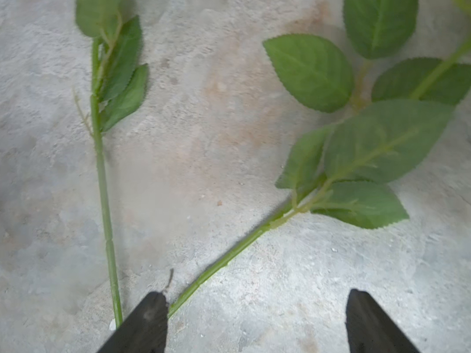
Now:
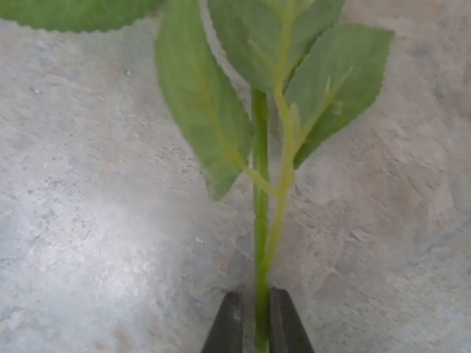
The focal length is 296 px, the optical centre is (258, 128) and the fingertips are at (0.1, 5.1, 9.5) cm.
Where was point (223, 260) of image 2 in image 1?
[350, 260]
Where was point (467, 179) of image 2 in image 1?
out of view
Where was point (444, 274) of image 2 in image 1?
out of view
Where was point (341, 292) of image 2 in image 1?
[430, 274]
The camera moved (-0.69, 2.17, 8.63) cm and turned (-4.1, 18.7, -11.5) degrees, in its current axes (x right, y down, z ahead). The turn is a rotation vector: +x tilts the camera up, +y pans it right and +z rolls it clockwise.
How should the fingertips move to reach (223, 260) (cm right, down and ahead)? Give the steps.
Same point in image 1: (350, 260)
Lens distortion: small, but non-square pixels can throw off triangulation
Depth ≈ 10.0 cm
Right of the camera ≈ -1.2 cm
Down from the camera ≈ 4.2 cm
Offset = (right, down, depth) − fingertips = (-1.2, 4.2, 10.0) − (0.1, 5.1, 9.5) = (-1.3, -0.9, 0.5) cm
Is that point where the fingertips would close? maybe
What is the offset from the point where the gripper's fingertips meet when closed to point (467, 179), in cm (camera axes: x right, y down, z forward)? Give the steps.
Same point in image 1: out of view, so can't triangulate
Depth ≈ 10.5 cm
Right of the camera = (x − centre x) × depth / focal length = (467 − 258) × 10.5 / 296 = 7.4 cm
Down from the camera = (y − centre y) × depth / focal length = (179 − 128) × 10.5 / 296 = 1.8 cm
Offset = (right, down, depth) − fingertips = (7.4, 1.8, 10.5) − (0.1, 5.1, 9.5) = (7.3, -3.3, 1.0) cm
Is that point where the fingertips would close? no
